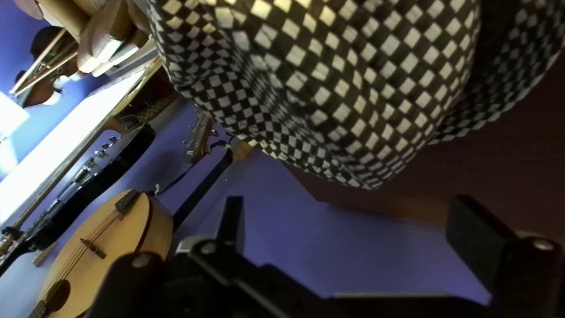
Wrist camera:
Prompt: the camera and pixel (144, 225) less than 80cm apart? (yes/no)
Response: Yes.

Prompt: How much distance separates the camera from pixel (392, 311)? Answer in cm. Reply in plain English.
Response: The depth of pixel (392, 311) is 9.0cm.

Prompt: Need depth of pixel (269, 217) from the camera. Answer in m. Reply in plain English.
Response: The distance from the camera to pixel (269, 217) is 0.609m.

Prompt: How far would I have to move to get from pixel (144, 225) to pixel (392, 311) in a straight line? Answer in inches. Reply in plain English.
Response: A string stretched from pixel (144, 225) to pixel (392, 311) would measure 23.4in.

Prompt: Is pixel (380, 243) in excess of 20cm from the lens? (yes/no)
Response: Yes.

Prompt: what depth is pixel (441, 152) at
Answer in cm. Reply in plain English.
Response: The camera is separated from pixel (441, 152) by 30.1cm.

